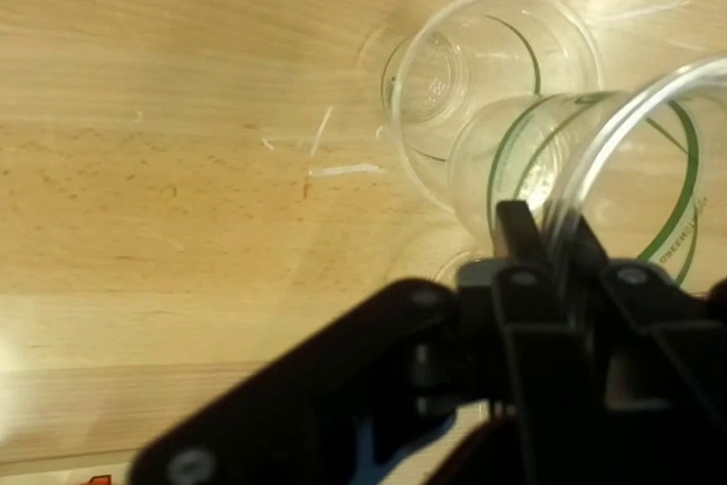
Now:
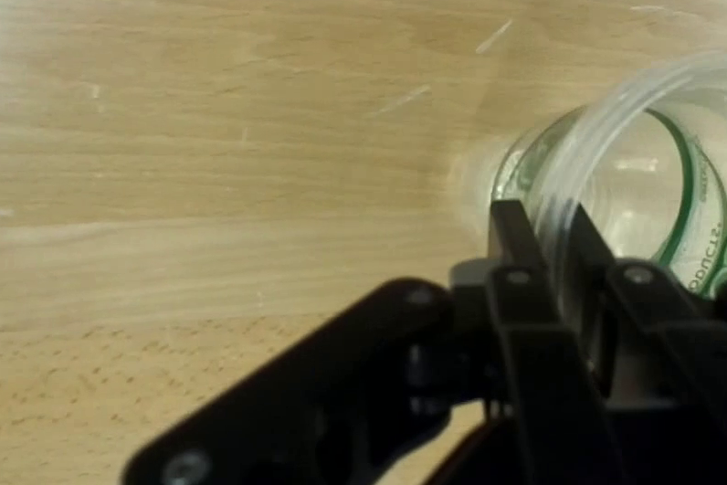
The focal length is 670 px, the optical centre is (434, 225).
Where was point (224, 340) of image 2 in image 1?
[101, 148]
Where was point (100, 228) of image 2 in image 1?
out of view
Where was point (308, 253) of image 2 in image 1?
[186, 83]
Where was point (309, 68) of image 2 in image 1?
out of view
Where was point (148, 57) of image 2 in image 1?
out of view
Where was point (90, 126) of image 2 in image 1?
out of view
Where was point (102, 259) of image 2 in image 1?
out of view
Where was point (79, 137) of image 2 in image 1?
out of view
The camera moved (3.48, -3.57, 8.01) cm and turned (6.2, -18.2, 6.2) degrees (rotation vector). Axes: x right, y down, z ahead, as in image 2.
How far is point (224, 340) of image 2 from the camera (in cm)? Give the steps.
In image 1: (101, 148)
Lens distortion: small
Corrected for the turn = (101, 148) rotated by (-6.2, 18.2, -6.2) degrees = (336, 247)
Shift in x = 336 - 224 = 112 px
Pixels from centre = 336 - 434 = -98 px
Depth = (focal length * move right - pixels from centre * move ahead) / shift = (670 * 3.48 - (-98) * 8.01) / 112 = (2331.6 - (-784.98)) / 112 = 3116.58 / 112 = 27.8 cm
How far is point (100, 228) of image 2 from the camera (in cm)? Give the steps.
In image 1: out of view, so can't triangulate
Depth ≈ 26.4 cm
